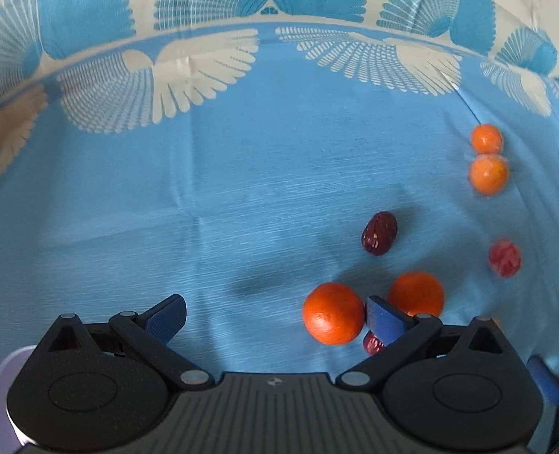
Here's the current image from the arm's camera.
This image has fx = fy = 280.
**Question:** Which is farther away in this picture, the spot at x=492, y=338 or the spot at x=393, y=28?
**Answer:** the spot at x=393, y=28

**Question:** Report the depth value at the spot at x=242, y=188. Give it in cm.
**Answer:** roughly 19.0 centimeters

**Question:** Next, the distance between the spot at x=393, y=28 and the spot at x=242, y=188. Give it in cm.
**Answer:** roughly 33.4 centimeters

